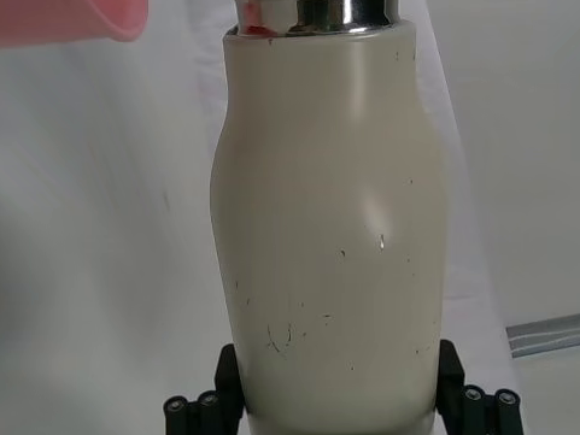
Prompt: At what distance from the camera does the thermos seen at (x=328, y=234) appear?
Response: 118 millimeters

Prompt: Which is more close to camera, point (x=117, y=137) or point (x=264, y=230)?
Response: point (x=264, y=230)

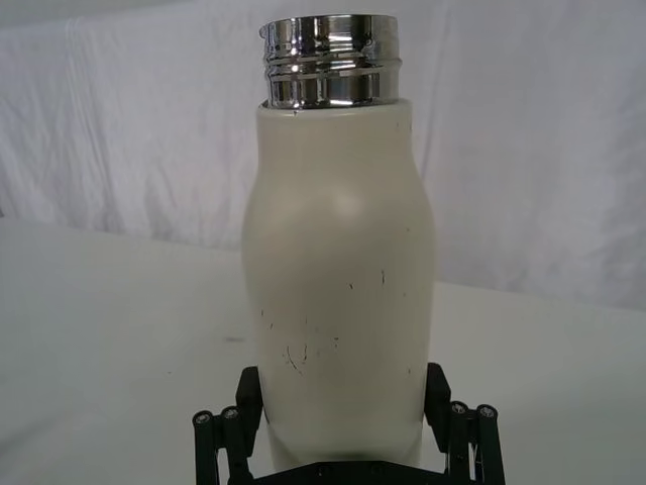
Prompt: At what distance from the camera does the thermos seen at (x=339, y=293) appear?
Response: 118 millimeters

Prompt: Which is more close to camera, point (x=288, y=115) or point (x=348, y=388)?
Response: point (x=288, y=115)

